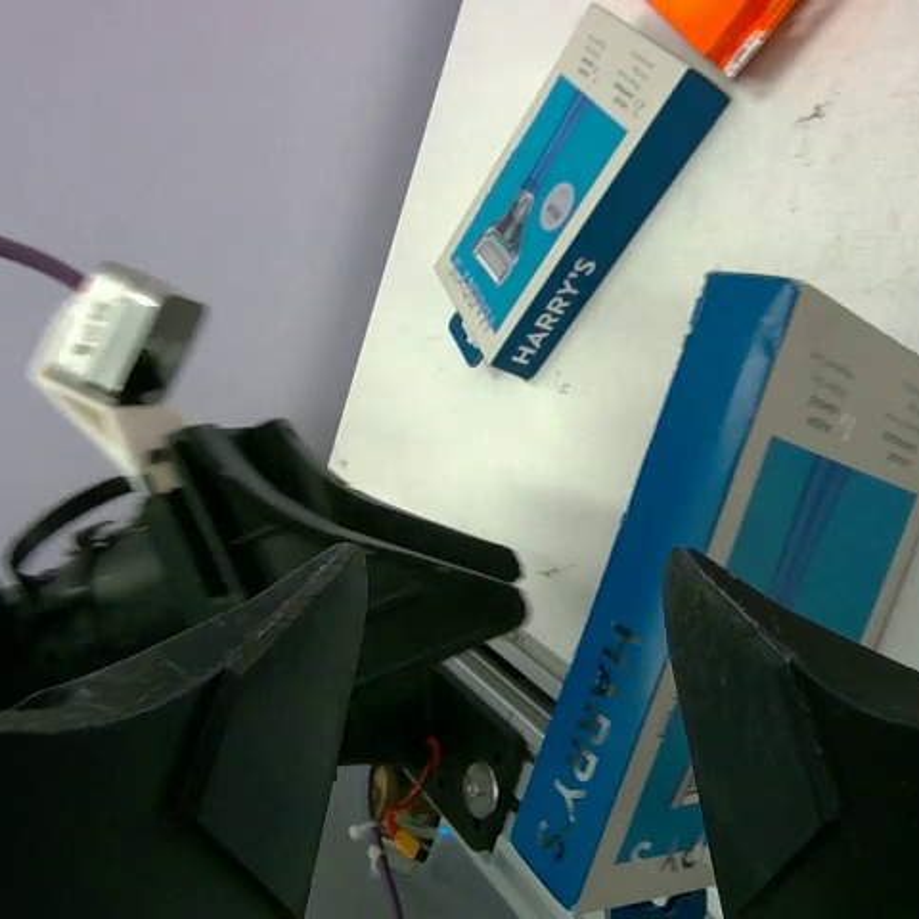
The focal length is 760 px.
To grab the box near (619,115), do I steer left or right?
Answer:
In this image, the box near (619,115) sits on the gripper's right.
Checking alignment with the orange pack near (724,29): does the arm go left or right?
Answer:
Relative to the gripper, the orange pack near (724,29) is on the right.
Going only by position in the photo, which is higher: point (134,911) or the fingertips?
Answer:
In the photo, the fingertips appear higher than point (134,911).
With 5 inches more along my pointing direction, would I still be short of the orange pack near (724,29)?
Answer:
yes
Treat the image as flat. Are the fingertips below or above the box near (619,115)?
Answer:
The fingertips appear below the box near (619,115) in the image.
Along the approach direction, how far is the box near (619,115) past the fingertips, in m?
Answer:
The axial distance from the jaws to the box near (619,115) is 0.307 metres.
